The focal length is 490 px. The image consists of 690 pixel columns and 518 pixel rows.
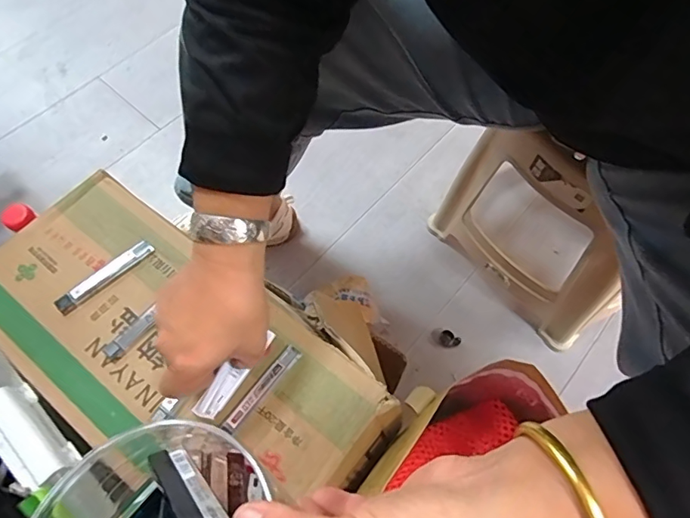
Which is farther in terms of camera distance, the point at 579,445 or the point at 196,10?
the point at 196,10

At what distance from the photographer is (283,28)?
299mm

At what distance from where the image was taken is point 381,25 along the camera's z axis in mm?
381

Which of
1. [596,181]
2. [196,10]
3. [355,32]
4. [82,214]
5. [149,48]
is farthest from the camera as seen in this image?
[149,48]

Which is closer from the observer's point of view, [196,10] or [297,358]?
[196,10]

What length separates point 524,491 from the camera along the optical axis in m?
0.207

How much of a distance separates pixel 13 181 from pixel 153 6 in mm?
489

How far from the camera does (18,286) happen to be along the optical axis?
48.5 cm

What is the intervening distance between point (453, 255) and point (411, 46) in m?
0.460

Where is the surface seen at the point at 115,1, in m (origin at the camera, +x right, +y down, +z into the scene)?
(-0.524, -0.589, 1.099)

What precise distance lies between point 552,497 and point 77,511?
36.4 centimetres

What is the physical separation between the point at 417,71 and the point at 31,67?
97.8 centimetres

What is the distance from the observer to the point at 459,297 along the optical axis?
0.771 metres

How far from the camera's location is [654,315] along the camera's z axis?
349 mm

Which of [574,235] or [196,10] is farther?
[574,235]

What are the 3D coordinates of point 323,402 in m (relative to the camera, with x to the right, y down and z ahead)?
(-0.018, 0.122, 0.426)

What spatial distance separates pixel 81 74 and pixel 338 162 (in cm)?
58.9

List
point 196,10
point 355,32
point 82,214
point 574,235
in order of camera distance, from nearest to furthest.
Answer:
point 196,10 < point 355,32 < point 82,214 < point 574,235

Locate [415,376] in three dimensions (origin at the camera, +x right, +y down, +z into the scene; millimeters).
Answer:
(103, 169, 714)

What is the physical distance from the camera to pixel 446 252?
0.811 metres

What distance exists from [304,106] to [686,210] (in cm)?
29.1

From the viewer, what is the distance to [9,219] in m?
0.598

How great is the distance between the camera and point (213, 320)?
0.352 m
